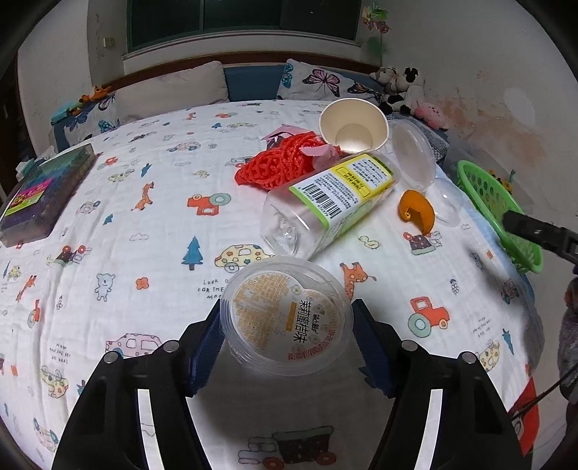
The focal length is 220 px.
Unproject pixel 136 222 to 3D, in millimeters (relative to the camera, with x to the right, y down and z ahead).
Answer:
(-154, -24, 187)

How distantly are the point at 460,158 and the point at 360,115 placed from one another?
768 mm

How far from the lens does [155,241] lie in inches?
6.81

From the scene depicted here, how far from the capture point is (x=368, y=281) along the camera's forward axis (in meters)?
0.163

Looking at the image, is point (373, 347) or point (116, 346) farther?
point (116, 346)

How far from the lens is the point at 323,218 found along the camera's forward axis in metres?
0.129

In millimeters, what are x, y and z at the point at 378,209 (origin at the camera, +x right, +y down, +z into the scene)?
(94, -38, 218)

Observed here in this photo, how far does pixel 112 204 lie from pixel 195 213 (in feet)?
0.414

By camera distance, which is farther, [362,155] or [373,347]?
[362,155]

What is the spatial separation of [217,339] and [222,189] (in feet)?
0.551

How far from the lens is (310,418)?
10.0cm

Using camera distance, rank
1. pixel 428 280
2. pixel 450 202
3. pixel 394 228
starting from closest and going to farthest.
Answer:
pixel 428 280 < pixel 394 228 < pixel 450 202

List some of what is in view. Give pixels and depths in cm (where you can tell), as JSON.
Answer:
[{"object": "clear cup", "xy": [287, 318]}, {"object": "bed", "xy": [108, 224], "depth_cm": 18.4}]

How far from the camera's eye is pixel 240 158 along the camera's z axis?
264mm

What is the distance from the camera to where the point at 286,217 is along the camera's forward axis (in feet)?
0.454

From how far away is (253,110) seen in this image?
0.404 metres

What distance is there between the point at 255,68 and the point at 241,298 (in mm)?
1256

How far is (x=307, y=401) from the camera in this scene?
0.107 m
